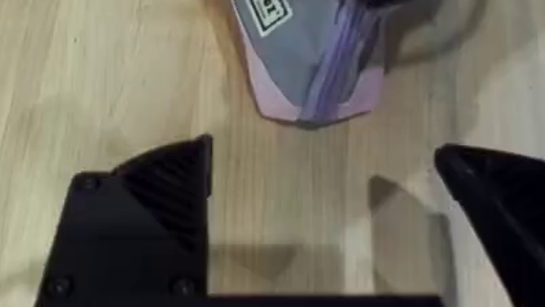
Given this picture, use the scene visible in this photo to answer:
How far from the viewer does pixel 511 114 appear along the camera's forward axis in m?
0.317

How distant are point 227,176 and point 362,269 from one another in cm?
8.8

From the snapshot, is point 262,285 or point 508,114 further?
point 508,114

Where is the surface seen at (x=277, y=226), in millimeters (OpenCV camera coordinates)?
(2, 40, 279)

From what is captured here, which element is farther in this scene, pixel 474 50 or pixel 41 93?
pixel 474 50

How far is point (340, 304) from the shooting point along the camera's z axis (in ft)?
0.347

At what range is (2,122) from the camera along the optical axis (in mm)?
270

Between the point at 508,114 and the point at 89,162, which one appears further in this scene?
the point at 508,114

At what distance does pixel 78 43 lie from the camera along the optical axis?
11.34 inches

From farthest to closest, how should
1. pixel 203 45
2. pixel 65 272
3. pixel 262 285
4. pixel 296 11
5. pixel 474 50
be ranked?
pixel 474 50 > pixel 203 45 > pixel 262 285 > pixel 296 11 > pixel 65 272

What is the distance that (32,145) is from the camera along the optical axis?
269 millimetres

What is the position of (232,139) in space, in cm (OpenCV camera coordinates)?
(-2.4, -0.8, 28.7)

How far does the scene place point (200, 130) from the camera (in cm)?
28.6

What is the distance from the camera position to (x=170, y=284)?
11.6 cm

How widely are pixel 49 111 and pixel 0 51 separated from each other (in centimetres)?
5.0

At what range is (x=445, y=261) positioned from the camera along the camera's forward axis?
288 mm

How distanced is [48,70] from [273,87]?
5.28 inches

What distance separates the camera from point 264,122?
11.54 inches

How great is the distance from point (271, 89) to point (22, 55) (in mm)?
151

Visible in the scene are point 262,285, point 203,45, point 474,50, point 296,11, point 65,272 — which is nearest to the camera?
point 65,272

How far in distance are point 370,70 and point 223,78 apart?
0.084 m

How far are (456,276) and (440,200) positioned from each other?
0.134ft

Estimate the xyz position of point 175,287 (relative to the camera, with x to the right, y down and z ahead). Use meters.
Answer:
(-0.022, 0.031, 0.116)
